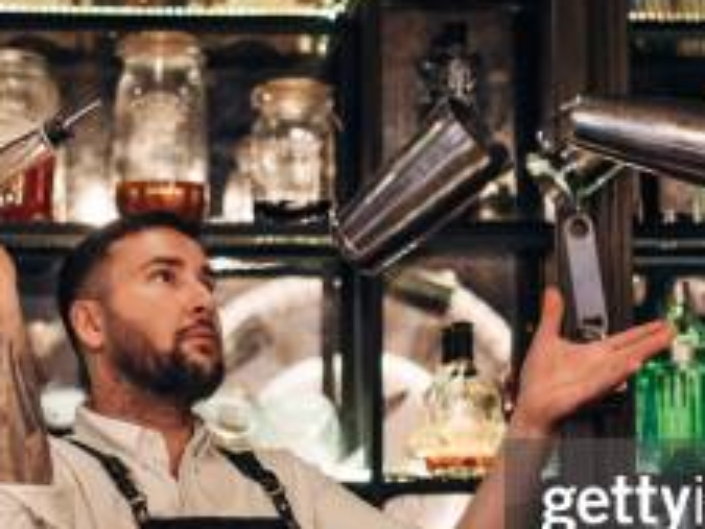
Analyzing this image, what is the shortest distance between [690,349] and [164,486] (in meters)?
1.23

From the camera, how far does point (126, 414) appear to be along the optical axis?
266 cm

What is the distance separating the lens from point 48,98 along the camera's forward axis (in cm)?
329

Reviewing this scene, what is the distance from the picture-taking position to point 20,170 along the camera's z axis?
7.94 feet

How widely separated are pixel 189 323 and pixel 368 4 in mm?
760

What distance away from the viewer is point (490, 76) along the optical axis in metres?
3.50

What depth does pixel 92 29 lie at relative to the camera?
3279 millimetres

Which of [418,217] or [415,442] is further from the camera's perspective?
[415,442]

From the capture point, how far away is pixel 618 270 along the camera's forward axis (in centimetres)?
311

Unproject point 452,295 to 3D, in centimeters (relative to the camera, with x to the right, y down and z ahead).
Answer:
(18, 6, 346)

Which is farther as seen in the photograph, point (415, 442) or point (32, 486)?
point (415, 442)

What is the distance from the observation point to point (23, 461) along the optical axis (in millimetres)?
2328

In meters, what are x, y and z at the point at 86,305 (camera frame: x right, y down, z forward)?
(-0.37, 0.06, 2.70)

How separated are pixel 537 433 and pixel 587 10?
89 centimetres

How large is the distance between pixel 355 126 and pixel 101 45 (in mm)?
490

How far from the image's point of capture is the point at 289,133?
10.7ft

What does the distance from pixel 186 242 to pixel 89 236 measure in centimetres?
24

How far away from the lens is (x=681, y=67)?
3747 millimetres

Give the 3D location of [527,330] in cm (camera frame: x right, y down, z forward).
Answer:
(30, 11, 339)

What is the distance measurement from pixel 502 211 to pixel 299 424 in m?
0.51
